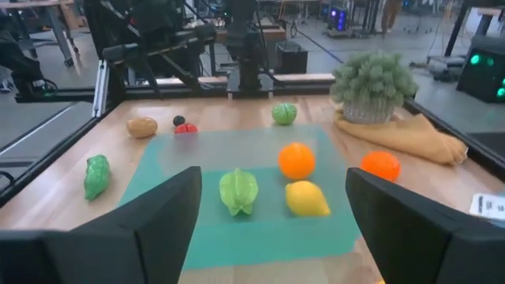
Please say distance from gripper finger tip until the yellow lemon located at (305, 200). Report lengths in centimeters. approx 20.6 centimeters
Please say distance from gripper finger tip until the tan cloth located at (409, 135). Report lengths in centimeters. approx 42.4 centimeters
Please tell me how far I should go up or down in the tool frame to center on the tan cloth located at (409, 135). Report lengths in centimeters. 9.1 centimeters down
